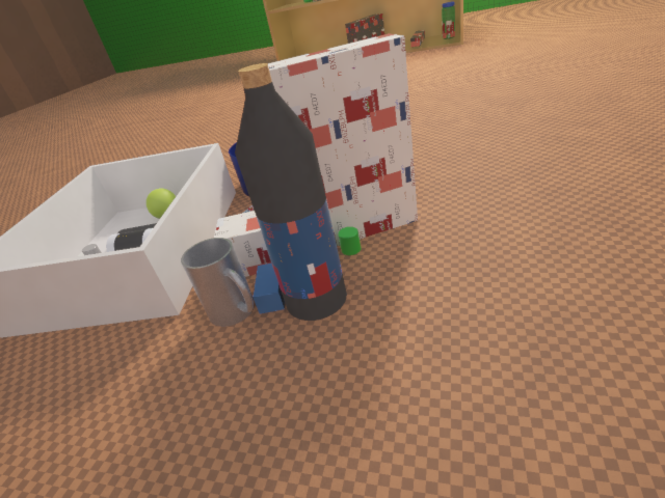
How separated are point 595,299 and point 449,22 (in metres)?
1.81

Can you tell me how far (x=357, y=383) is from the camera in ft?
1.46

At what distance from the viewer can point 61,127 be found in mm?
1940

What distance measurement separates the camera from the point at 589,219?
0.61m

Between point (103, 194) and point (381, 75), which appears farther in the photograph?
point (103, 194)

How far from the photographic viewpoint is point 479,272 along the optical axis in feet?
1.82

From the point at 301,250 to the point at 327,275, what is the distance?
5.6cm

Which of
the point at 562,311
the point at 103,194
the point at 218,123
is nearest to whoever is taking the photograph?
the point at 562,311

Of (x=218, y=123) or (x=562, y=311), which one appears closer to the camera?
(x=562, y=311)

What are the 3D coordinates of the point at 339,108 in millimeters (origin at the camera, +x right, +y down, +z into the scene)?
(9, -194, 554)

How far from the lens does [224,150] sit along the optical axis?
119.1 cm

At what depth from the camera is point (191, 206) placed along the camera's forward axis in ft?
2.27

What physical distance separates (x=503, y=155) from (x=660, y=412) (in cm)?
58.9

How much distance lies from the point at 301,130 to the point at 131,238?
1.461 ft

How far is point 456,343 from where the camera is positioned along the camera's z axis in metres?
0.46

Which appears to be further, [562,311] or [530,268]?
[530,268]

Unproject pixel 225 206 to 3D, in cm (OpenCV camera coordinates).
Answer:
(-22.6, -8.9, 85.2)

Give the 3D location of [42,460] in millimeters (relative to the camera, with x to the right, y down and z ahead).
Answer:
(-316, 230, 437)

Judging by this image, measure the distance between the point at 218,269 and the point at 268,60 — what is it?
229.9 cm

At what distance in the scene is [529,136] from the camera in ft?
2.91

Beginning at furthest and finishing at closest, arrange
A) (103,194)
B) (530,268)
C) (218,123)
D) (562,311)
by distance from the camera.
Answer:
1. (218,123)
2. (103,194)
3. (530,268)
4. (562,311)

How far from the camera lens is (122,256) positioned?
0.54 meters

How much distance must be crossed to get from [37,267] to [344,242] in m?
0.43
